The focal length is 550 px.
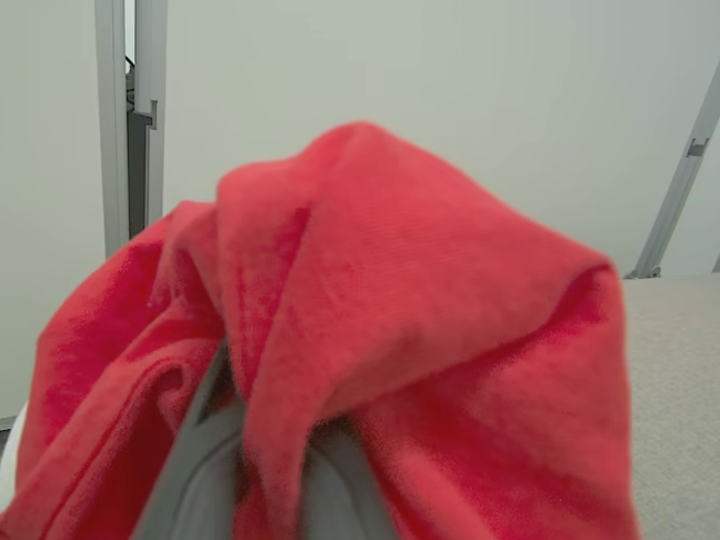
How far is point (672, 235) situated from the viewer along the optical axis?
1334mm

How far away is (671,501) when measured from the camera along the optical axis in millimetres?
330

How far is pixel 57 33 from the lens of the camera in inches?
21.91

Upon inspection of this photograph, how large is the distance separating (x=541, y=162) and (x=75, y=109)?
780 mm

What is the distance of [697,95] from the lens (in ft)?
3.911

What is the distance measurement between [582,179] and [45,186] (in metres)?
0.942

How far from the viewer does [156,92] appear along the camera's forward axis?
2.092ft

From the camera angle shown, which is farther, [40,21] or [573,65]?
[573,65]

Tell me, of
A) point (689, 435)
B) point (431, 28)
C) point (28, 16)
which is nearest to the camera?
point (689, 435)

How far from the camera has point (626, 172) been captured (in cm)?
118.1

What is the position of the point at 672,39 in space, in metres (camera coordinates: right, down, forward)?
(0.553, -0.410, 1.083)

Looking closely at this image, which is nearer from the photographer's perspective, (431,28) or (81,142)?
(81,142)

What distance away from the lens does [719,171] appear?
1.235m

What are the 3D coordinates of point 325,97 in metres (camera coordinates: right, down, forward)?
(-0.050, -0.233, 0.757)

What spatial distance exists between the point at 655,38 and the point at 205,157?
2.741ft

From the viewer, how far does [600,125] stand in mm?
1078

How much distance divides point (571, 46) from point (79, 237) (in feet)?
2.685

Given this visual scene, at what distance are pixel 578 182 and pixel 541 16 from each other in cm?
33.8

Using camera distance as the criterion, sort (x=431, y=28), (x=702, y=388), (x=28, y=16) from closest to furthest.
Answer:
(x=702, y=388)
(x=28, y=16)
(x=431, y=28)

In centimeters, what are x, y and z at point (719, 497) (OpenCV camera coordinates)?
(21.4, 13.7, 34.4)

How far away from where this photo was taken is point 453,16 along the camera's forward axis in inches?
32.12

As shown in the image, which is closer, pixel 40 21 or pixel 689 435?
pixel 689 435

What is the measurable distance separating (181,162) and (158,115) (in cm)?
6.5
